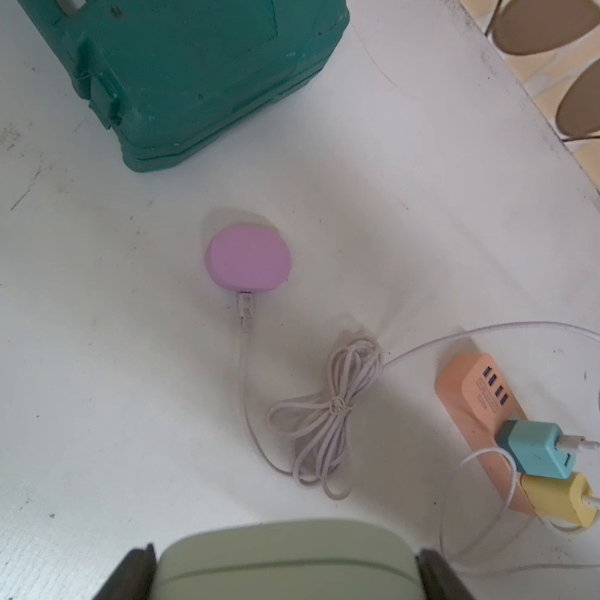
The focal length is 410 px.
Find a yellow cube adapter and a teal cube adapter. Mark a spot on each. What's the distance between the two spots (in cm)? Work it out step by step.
Yellow cube adapter: at (561, 500), depth ~ 34.0 cm
Teal cube adapter: at (535, 448), depth ~ 32.9 cm
Difference across the image ~ 5.2 cm
Depth difference = 34.0 - 32.9 = 1.1 cm
Distance = sqrt(difference across the image**2 + depth difference**2) = sqrt(5.2**2 + 1.1**2) = 5.3 cm
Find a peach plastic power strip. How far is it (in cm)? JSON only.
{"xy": [482, 389], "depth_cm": 35.7}
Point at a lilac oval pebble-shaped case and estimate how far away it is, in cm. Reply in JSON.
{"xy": [249, 257], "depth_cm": 27.8}
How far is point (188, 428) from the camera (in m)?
0.28
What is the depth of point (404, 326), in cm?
36.4
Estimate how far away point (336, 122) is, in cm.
34.6
